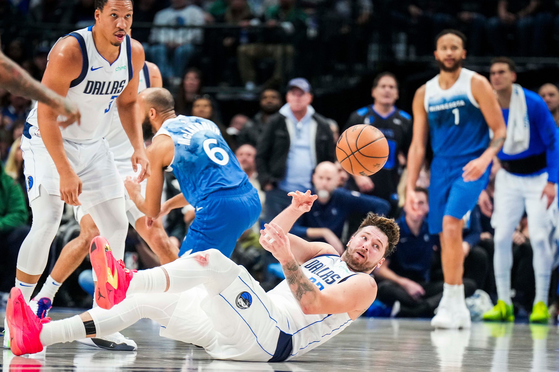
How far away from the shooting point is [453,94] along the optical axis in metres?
13.2

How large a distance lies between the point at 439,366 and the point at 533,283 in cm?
916

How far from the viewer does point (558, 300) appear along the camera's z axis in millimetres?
16573

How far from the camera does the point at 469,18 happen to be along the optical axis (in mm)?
24039

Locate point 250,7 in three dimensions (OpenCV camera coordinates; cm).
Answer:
(-49, -306, 2444)

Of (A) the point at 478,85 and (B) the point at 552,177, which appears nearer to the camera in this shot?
(A) the point at 478,85

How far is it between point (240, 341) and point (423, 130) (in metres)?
6.35

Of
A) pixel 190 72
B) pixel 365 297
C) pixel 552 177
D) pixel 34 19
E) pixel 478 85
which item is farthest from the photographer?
pixel 34 19

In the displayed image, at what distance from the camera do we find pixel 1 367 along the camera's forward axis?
675 centimetres

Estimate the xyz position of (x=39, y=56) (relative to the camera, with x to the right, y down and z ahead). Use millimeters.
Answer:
(-3646, -1973, 21746)

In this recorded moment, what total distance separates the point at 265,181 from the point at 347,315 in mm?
8035

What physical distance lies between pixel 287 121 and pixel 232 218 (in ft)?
24.5

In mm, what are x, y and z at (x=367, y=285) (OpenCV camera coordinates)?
(486, 550, 7872)

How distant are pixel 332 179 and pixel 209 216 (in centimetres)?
639

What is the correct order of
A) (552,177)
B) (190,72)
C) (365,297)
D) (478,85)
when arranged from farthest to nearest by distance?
(190,72) → (552,177) → (478,85) → (365,297)

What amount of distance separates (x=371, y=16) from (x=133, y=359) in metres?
16.9

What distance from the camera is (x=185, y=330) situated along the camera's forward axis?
7961 millimetres

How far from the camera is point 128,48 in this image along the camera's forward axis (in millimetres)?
9371

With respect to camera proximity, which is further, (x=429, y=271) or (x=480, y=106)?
(x=429, y=271)

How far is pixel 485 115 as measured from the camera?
42.7ft

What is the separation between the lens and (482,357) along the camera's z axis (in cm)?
904

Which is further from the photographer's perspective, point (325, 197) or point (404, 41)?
point (404, 41)

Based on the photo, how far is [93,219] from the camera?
9541mm
